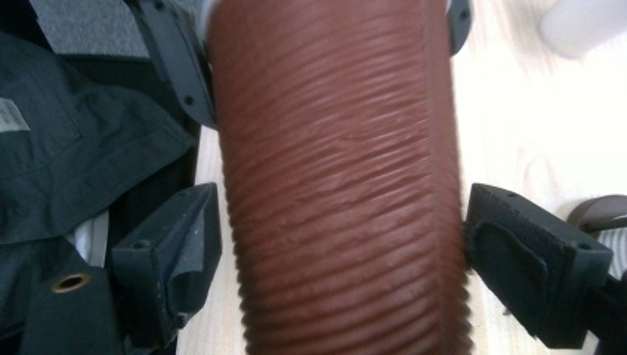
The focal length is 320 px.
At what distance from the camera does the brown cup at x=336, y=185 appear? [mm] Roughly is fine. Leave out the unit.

72

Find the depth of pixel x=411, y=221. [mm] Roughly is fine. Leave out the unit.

73

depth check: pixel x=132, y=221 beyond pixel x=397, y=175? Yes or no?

Yes.

